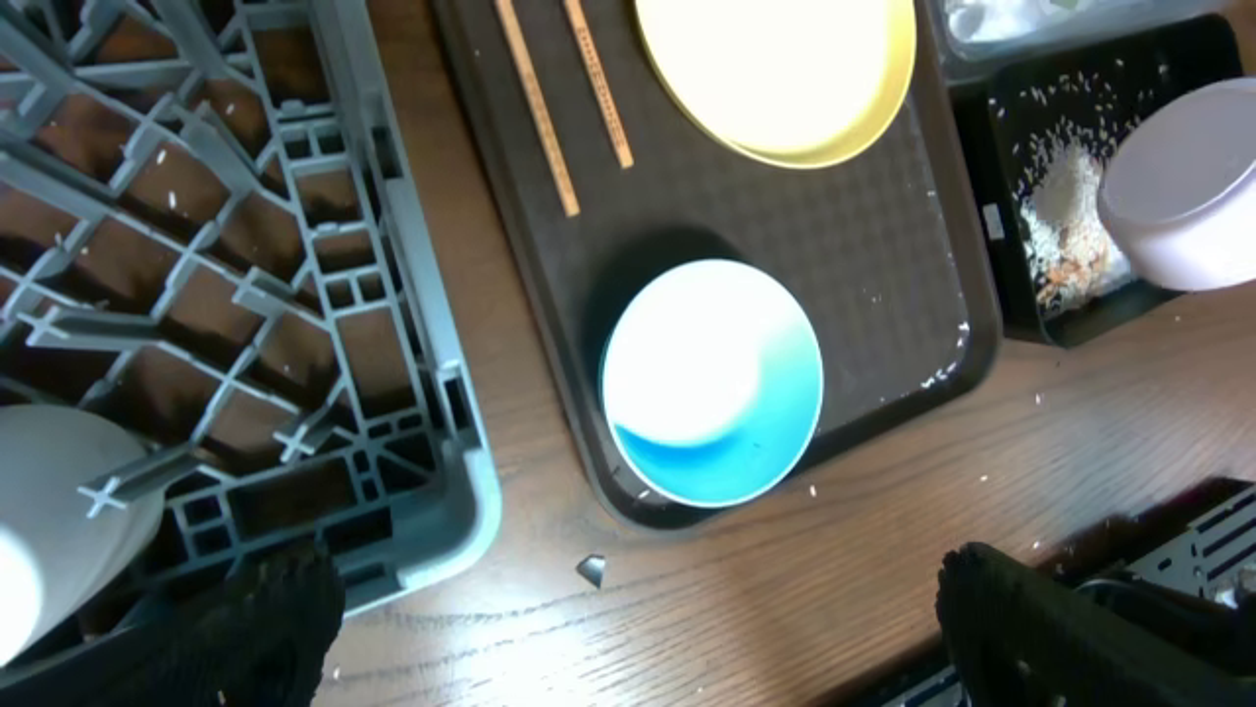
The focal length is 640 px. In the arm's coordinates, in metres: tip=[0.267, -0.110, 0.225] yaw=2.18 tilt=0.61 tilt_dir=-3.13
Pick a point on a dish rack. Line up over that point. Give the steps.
Dish rack: at (216, 236)
Where the gripper would land: (485, 463)
Offset right in the picture ≈ -0.102 m
Offset up in the picture ≈ 0.090 m
Picture right, in the arm's axes = (cos(yaw), sin(yaw)) = (cos(2.18), sin(2.18)) = (-0.572, 0.820)
Picture up, in the arm's axes = (-sin(yaw), cos(yaw)) = (-0.820, -0.572)
Move = offset right × picture right + offset up × picture up = -0.102 × (-0.572, 0.820) + 0.090 × (-0.820, -0.572) = (-0.015, -0.135) m
Target = tip + move = (0.267, -0.110) + (-0.015, -0.135) = (0.252, -0.245) m
Distance to move = √((-0.015)² + (-0.135)²) = 0.136 m
Lined up to begin with (within 0.02 m)? 0.136 ≥ 0.02, so no
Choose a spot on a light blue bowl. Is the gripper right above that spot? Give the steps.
Light blue bowl: at (713, 372)
Where the gripper would land: (485, 463)
Offset right in the picture ≈ 0.138 m
Offset up in the picture ≈ 0.034 m
Picture right, in the arm's axes = (cos(yaw), sin(yaw)) = (cos(2.18), sin(2.18)) = (-0.572, 0.820)
Picture up, in the arm's axes = (-sin(yaw), cos(yaw)) = (-0.820, -0.572)
Move = offset right × picture right + offset up × picture up = 0.138 × (-0.572, 0.820) + 0.034 × (-0.820, -0.572) = (-0.107, 0.094) m
Target = tip + move = (0.267, -0.110) + (-0.107, 0.094) = (0.160, -0.016) m
Distance to move = √((-0.107)² + 0.094²) = 0.142 m
Lined up (within 0.02 m)? 0.142 ≥ 0.02, so no
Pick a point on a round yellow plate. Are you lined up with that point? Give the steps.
Round yellow plate: at (782, 69)
Where the gripper would land: (485, 463)
Offset right in the picture ≈ 0.183 m
Offset up in the picture ≈ 0.214 m
Picture right, in the arm's axes = (cos(yaw), sin(yaw)) = (cos(2.18), sin(2.18)) = (-0.572, 0.820)
Picture up, in the arm's axes = (-sin(yaw), cos(yaw)) = (-0.820, -0.572)
Move = offset right × picture right + offset up × picture up = 0.183 × (-0.572, 0.820) + 0.214 × (-0.820, -0.572) = (-0.280, 0.028) m
Target = tip + move = (0.267, -0.110) + (-0.280, 0.028) = (-0.013, -0.082) m
Distance to move = √((-0.280)² + 0.028²) = 0.281 m
Lined up (within 0.02 m)? 0.281 ≥ 0.02, so no
